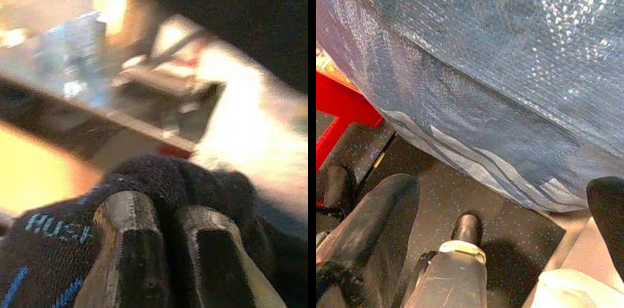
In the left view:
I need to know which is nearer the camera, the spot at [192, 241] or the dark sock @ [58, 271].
spot at [192, 241]
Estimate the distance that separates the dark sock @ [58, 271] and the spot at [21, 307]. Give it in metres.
0.015
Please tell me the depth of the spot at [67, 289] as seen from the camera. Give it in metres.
0.096
